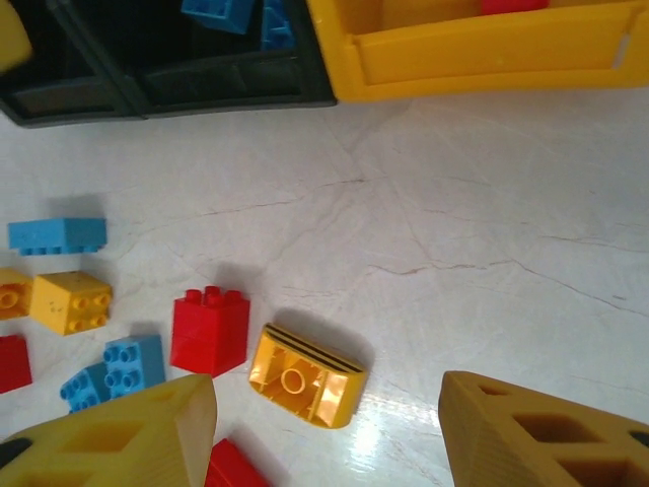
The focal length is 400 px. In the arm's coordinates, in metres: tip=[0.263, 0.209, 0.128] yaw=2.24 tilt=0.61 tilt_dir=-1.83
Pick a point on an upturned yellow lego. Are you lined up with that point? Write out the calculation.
Upturned yellow lego: at (304, 375)
Where the gripper would land if it went straight down: (415, 316)
Error right in the image: about -0.052 m
Error up in the image: about -0.030 m
Image right, in the arm's axes = (cos(yaw), sin(yaw)) = (cos(2.24), sin(2.24)) = (-0.620, 0.784)
Image up, in the arm's axes = (-sin(yaw), cos(yaw)) = (-0.784, -0.620)
Move = error right * image right + error up * image up = -0.052 * (-0.620, 0.784) + (-0.030) * (-0.784, -0.620) = (0.056, -0.022) m
Goal = tip + move = (0.263, 0.209) + (0.056, -0.022) = (0.319, 0.187) m
Distance to move = sqrt(0.056^2 + (-0.022)^2) = 0.060 m
Lined up (within 0.02 m)? 0.060 >= 0.02, so no
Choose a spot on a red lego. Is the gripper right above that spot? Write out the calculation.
Red lego: at (210, 330)
Where the gripper would land if it went straight down: (415, 316)
Error right in the image: about -0.103 m
Error up in the image: about -0.008 m
Image right, in the arm's axes = (cos(yaw), sin(yaw)) = (cos(2.24), sin(2.24)) = (-0.620, 0.784)
Image up, in the arm's axes = (-sin(yaw), cos(yaw)) = (-0.784, -0.620)
Move = error right * image right + error up * image up = -0.103 * (-0.620, 0.784) + (-0.008) * (-0.784, -0.620) = (0.070, -0.076) m
Goal = tip + move = (0.263, 0.209) + (0.070, -0.076) = (0.333, 0.133) m
Distance to move = sqrt(0.070^2 + (-0.076)^2) = 0.103 m
Lined up (within 0.02 m)? 0.103 >= 0.02, so no
